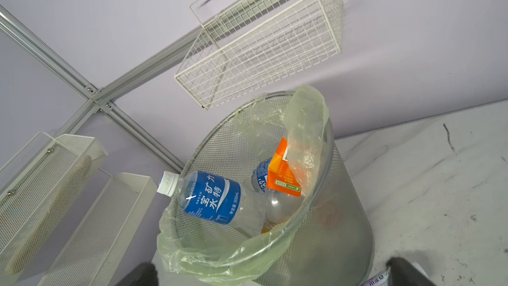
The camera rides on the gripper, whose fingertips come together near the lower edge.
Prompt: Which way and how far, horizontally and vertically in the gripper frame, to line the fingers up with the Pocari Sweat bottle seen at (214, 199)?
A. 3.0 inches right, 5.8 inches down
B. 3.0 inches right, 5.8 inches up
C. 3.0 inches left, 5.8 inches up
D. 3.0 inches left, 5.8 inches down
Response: D.

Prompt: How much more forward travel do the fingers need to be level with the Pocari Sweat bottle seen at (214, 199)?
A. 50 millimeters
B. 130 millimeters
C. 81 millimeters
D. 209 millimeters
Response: D.

